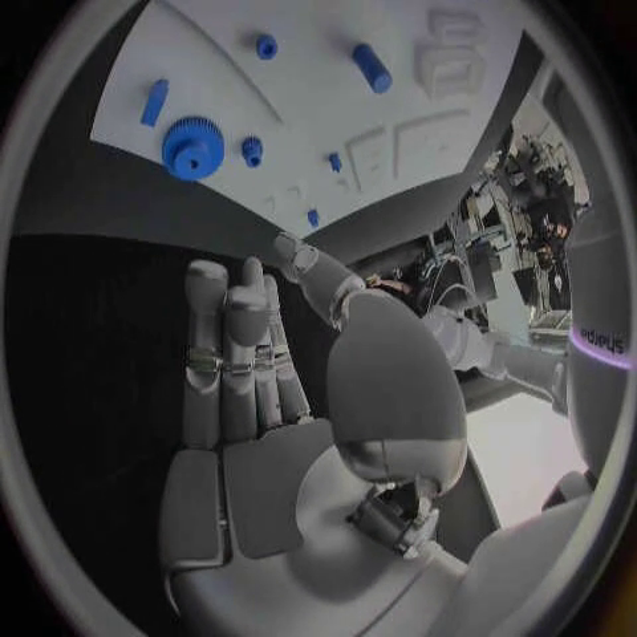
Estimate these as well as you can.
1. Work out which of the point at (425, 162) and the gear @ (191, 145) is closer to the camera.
the gear @ (191, 145)
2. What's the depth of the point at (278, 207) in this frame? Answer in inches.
approximately 10.5 in
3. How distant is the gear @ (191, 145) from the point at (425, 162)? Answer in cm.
approximately 31.9 cm
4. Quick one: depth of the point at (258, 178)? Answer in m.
approximately 0.197 m
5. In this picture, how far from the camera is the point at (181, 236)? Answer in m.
approximately 0.242 m
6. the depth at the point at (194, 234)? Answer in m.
approximately 0.253 m
